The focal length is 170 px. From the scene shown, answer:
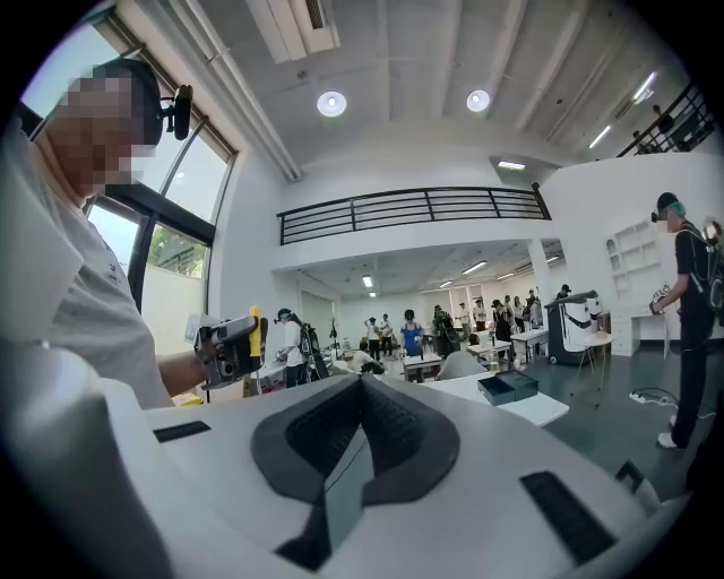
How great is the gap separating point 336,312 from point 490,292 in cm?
631.5

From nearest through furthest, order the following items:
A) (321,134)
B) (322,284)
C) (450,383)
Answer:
(450,383), (321,134), (322,284)

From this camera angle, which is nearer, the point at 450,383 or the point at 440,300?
the point at 450,383

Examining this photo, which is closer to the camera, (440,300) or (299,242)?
(299,242)

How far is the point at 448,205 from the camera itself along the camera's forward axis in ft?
10.19

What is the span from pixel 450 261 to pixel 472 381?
165.83 inches

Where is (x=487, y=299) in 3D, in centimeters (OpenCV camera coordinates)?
(497.2, 30.0, 597.5)

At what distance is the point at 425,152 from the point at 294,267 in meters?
4.13

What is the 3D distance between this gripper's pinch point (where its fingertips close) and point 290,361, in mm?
2232

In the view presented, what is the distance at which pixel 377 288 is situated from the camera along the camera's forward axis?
21.868ft

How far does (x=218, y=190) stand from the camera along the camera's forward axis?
86.76 inches

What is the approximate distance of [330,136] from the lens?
10.406ft

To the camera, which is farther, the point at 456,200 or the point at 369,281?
the point at 369,281

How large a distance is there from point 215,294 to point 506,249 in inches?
249.31

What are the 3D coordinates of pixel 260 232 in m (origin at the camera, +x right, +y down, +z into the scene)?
(-1.928, -1.121, 2.859)

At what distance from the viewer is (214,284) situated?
191.5 centimetres

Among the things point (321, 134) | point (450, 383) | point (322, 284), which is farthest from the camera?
point (322, 284)

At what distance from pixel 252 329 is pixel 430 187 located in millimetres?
4151

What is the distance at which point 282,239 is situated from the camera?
133.21 inches

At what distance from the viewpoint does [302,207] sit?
3.46 metres

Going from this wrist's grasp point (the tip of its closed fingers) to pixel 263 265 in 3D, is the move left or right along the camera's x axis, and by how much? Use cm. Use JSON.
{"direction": "left", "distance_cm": 184.0}

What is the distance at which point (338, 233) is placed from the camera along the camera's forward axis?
321.1 cm

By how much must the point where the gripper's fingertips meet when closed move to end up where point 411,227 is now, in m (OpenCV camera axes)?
(0.883, -1.210, 2.823)

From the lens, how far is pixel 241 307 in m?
2.25

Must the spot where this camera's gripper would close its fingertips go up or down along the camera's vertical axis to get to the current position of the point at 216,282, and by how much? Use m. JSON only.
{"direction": "up", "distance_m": 0.183}

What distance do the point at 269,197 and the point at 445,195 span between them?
3.75 m

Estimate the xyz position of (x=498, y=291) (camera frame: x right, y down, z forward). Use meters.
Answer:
(5.585, -0.019, 5.979)
